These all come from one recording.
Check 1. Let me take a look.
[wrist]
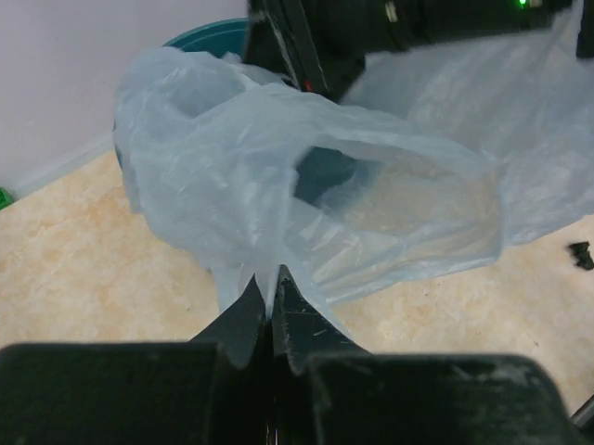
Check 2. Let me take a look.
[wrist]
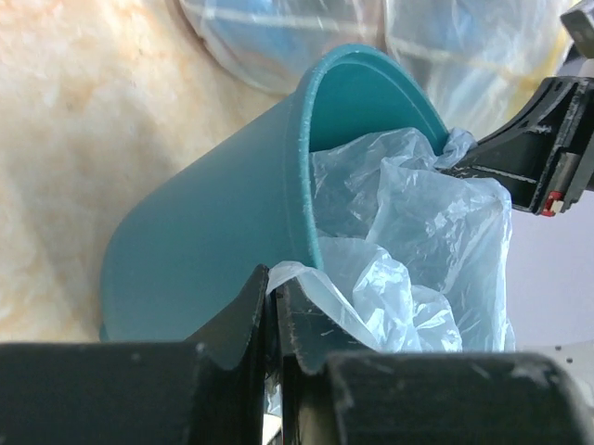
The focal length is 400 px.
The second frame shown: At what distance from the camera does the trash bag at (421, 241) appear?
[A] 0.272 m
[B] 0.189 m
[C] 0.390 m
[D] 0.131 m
[A] 0.272 m
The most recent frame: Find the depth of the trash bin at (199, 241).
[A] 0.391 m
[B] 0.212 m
[B] 0.212 m
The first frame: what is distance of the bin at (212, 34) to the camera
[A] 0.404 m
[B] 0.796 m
[A] 0.404 m
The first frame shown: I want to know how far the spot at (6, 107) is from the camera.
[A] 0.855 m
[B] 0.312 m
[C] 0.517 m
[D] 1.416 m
[C] 0.517 m
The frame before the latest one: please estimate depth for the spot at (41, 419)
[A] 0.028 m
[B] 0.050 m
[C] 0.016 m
[A] 0.028 m
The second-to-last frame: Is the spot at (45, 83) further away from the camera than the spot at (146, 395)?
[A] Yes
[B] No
[A] Yes
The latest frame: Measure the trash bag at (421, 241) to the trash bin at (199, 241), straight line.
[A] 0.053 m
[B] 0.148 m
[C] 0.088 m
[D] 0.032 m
[B] 0.148 m
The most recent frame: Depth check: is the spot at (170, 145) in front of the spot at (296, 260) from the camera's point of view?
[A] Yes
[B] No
[B] No
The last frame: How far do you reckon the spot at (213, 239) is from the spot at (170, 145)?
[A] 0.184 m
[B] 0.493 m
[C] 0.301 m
[C] 0.301 m
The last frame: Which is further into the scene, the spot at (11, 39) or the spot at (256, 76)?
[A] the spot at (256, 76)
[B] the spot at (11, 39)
[A] the spot at (256, 76)
